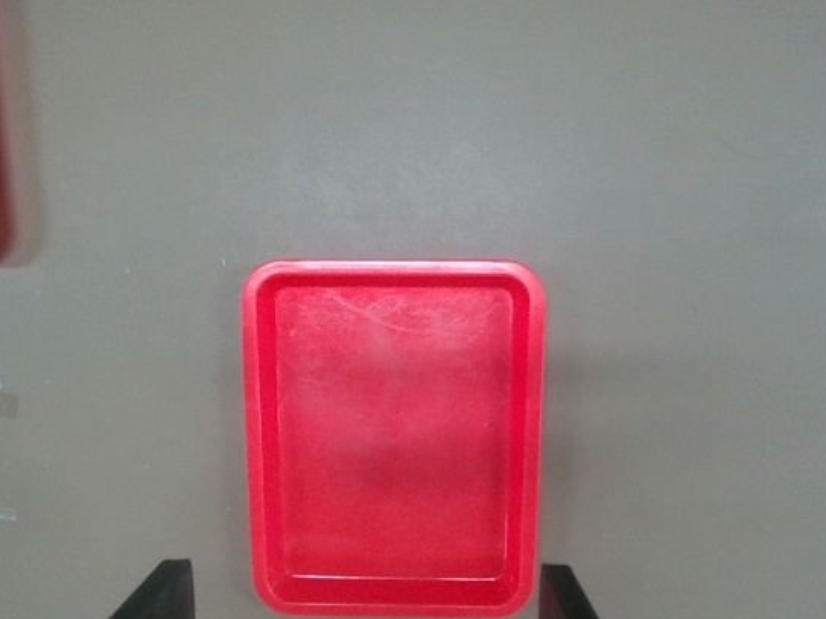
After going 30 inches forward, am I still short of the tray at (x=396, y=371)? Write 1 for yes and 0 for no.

0

